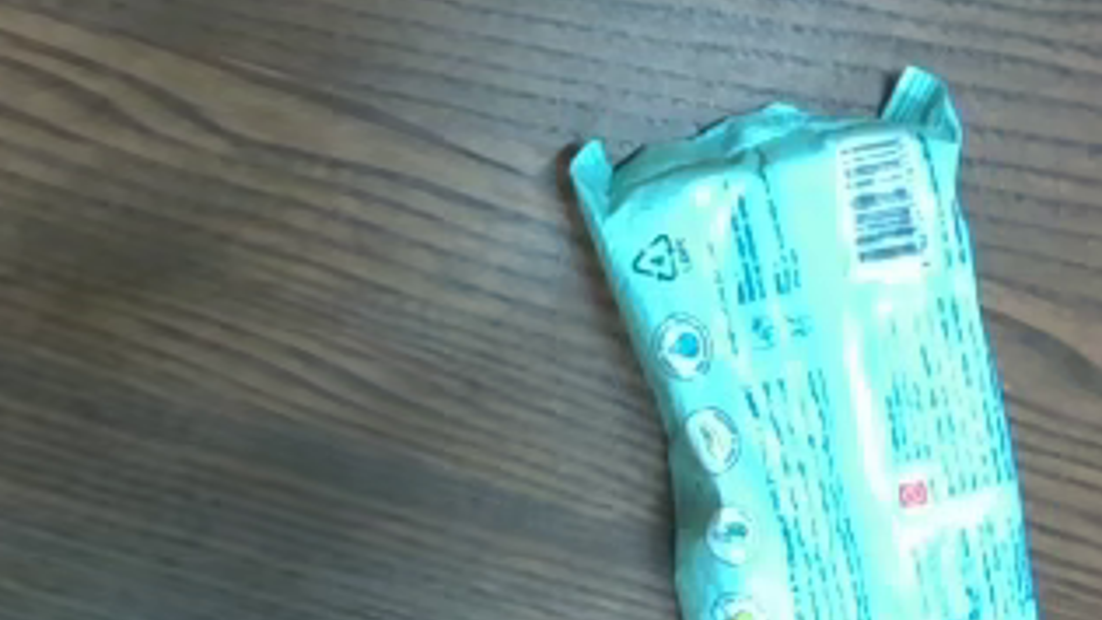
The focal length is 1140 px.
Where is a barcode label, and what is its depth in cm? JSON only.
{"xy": [883, 204], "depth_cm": 22.4}
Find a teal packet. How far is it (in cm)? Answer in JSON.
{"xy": [781, 239], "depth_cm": 22.4}
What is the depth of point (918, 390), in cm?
22.7
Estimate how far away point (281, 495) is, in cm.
24.8
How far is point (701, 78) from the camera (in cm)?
24.2
